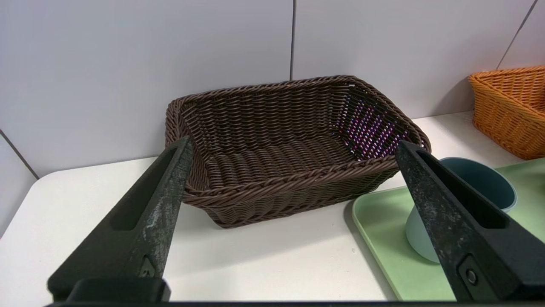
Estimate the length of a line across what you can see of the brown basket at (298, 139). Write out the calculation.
Physical size ≈ 18.9 cm
Edge pixels: (284, 82), (311, 209)
Size in the image = √((311 − 284)² + (209 − 82)²) = 130 px
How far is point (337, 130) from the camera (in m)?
0.47
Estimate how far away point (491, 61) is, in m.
0.49
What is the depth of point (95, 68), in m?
0.34
